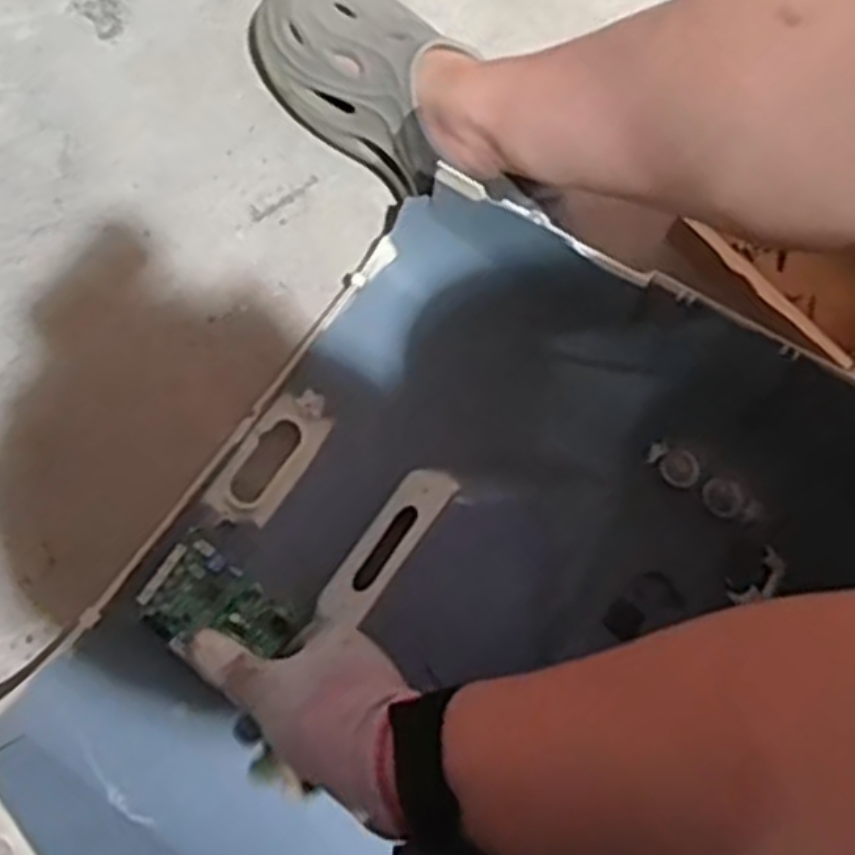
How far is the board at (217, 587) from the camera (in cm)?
63.4
